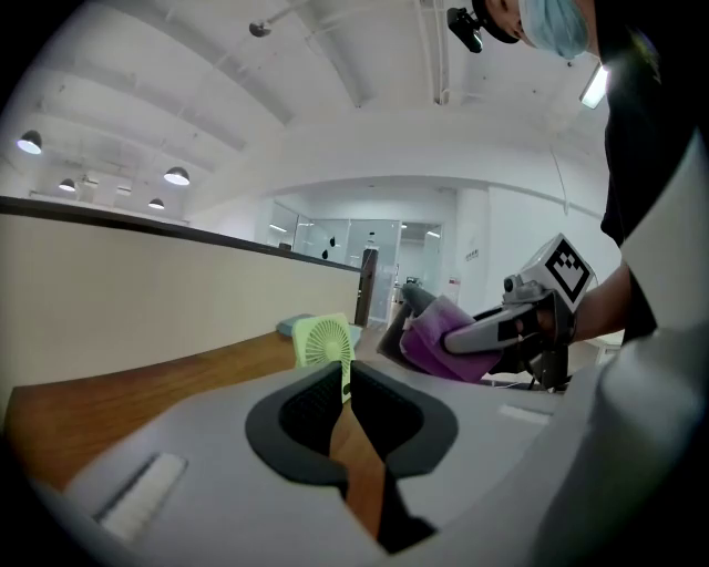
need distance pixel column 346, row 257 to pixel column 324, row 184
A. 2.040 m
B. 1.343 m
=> A
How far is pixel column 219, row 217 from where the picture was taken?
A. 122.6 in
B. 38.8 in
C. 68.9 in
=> A
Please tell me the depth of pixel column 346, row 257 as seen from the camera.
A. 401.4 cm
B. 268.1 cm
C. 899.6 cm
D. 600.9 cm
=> A
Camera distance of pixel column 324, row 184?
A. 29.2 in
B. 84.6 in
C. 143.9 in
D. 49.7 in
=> B
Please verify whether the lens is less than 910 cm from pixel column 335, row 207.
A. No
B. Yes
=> B
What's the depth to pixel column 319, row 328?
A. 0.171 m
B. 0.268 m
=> B
